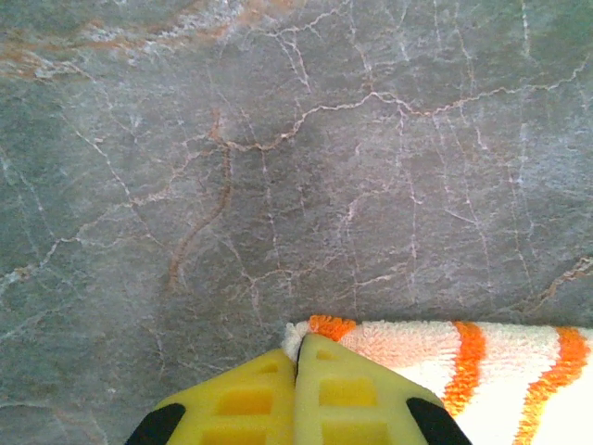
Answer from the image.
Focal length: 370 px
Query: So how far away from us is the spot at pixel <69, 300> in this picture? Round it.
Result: About 9 cm.
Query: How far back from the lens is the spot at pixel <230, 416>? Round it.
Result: Approximately 6 cm.
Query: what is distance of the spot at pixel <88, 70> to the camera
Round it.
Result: The camera is 8 cm from the spot at pixel <88, 70>.
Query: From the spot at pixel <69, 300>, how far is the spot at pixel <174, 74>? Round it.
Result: About 6 cm.
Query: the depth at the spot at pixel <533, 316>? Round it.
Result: About 10 cm from the camera.
